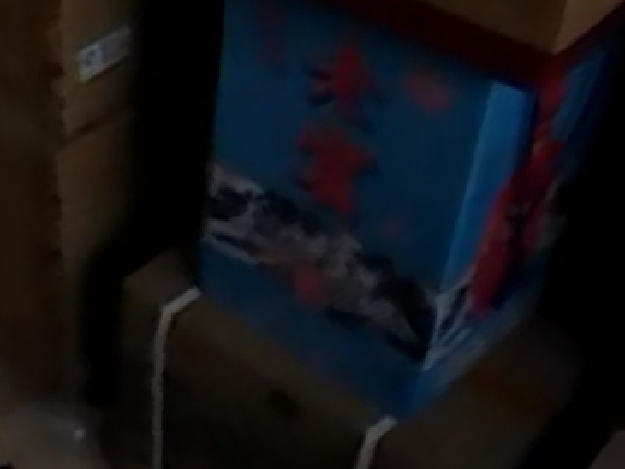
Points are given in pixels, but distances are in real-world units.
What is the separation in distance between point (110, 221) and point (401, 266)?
0.371 m

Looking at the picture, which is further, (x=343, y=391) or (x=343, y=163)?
(x=343, y=391)

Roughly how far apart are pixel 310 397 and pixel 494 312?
203mm

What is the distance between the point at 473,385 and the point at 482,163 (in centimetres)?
33.1

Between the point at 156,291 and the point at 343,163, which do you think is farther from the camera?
the point at 156,291

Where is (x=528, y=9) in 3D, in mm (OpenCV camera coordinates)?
(138, -145, 882)

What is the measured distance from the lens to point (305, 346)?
133.5 centimetres

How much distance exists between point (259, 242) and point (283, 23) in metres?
0.230

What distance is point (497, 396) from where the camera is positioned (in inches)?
52.86

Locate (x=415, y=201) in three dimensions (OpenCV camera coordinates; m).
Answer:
(0.084, -0.027, 1.122)

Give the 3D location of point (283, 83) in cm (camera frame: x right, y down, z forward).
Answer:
(-2.6, -13.5, 121.4)

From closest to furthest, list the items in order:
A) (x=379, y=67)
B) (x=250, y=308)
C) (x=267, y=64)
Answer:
(x=379, y=67), (x=267, y=64), (x=250, y=308)

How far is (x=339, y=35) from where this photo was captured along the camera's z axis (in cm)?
113.1

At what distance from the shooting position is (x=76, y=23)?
50.38 inches

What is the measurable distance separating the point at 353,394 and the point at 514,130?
35.4cm

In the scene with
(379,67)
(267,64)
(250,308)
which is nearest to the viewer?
(379,67)

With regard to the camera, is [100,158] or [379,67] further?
[100,158]

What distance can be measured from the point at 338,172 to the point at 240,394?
332 millimetres

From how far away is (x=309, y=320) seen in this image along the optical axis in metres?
1.318

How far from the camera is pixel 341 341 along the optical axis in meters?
1.304

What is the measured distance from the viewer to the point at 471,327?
1291mm

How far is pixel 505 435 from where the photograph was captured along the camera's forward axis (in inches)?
52.95

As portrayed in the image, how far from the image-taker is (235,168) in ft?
4.210
